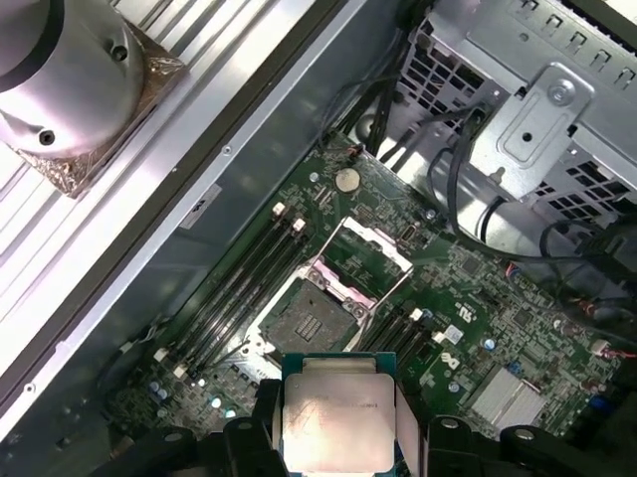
extra camera distance pixel (80, 123) compared to pixel (635, 222): 67 mm
pixel (66, 34) vs pixel (252, 141) closest: pixel (252, 141)
range to pixel (146, 292): 242 mm
pixel (104, 18) observed depth: 321 mm
pixel (411, 335) camera range: 310 mm
